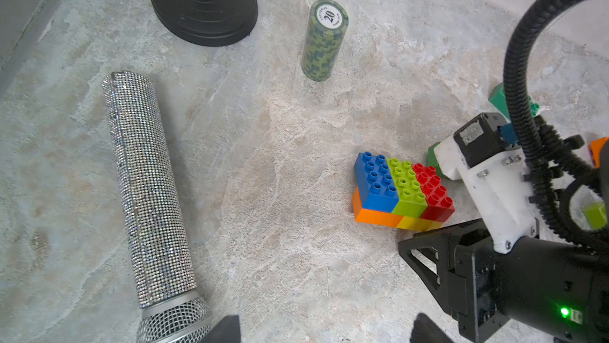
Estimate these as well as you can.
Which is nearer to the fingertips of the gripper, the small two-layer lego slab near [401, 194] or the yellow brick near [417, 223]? small two-layer lego slab
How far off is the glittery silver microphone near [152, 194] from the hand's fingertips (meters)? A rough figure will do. 0.17
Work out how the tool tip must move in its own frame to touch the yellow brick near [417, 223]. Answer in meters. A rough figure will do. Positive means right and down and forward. (0.10, 0.06, 0.15)
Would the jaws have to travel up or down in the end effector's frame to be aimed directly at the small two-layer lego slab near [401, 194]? down
